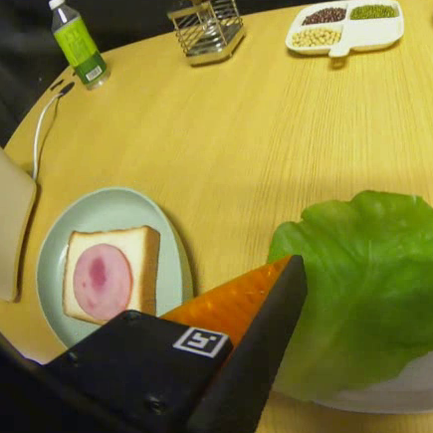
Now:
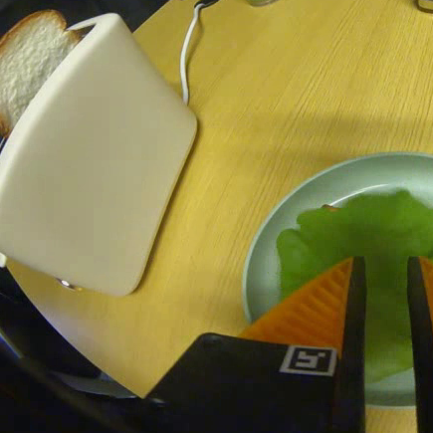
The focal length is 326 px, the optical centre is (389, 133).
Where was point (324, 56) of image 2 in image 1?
[112, 124]
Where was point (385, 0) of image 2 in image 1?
[171, 63]
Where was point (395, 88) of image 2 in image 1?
[144, 140]
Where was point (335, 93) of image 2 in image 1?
[109, 153]
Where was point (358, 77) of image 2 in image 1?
[125, 137]
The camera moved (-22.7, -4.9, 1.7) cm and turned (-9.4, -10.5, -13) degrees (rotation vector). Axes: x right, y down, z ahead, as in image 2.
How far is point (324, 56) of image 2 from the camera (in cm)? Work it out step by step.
Same point in image 1: (112, 124)
Lens distortion: too large to triangulate
Depth by eye ≈ 37.1 cm
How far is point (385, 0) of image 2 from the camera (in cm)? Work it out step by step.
Same point in image 1: (171, 63)
Lens distortion: too large to triangulate
Depth by eye ≈ 44.8 cm
